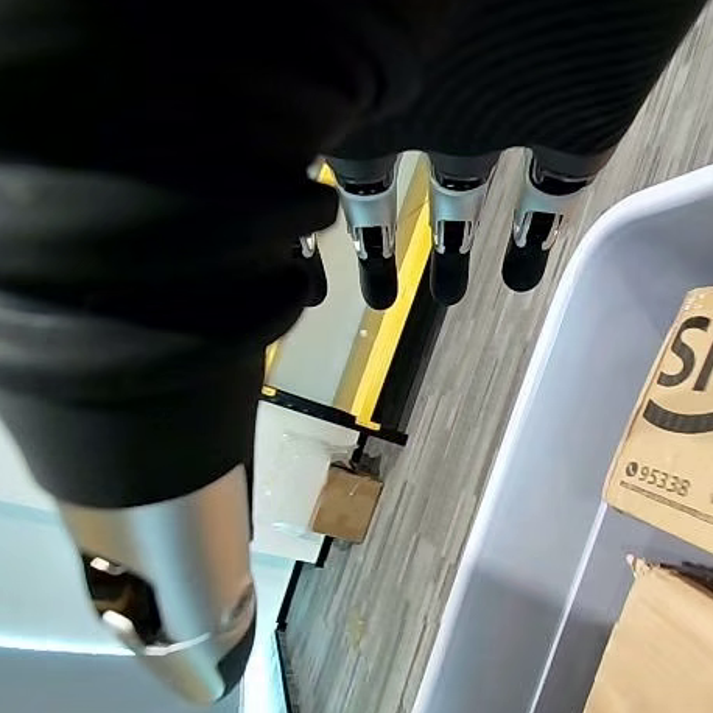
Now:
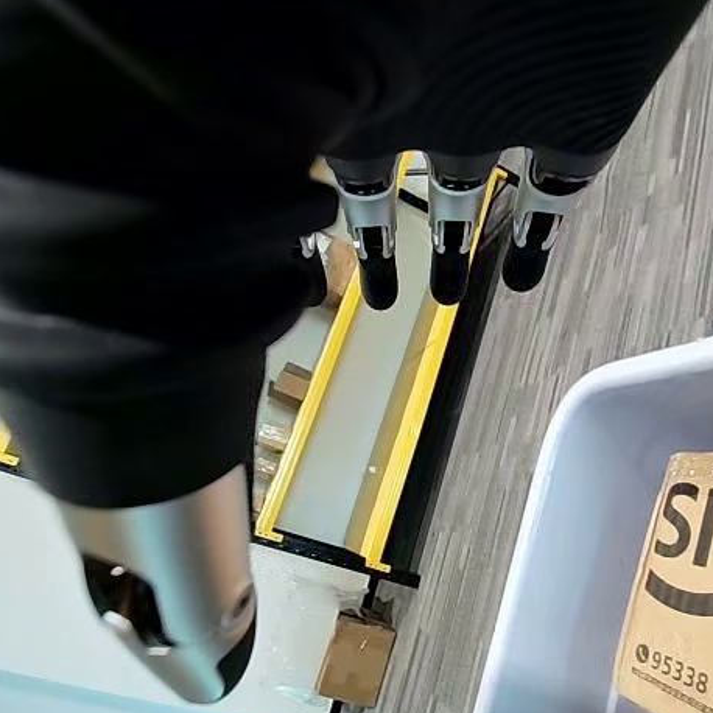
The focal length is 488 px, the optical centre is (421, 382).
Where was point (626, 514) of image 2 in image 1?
[634, 355]
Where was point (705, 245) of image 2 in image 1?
out of view
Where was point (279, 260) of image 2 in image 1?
on the gripper
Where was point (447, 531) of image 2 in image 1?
[436, 395]
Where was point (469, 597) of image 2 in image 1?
[454, 453]
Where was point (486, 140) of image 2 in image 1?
on the gripper
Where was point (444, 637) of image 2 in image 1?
[428, 487]
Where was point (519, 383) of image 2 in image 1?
hidden
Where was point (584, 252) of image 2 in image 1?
hidden
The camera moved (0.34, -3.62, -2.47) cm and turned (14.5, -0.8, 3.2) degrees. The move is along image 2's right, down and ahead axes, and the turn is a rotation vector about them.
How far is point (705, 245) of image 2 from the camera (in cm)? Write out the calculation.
Same point in image 1: out of view, so can't triangulate
Depth ≈ 88.6 cm
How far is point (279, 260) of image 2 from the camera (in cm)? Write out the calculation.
Same point in image 1: it moves with the camera, so can't triangulate
Depth ≈ 6.8 cm
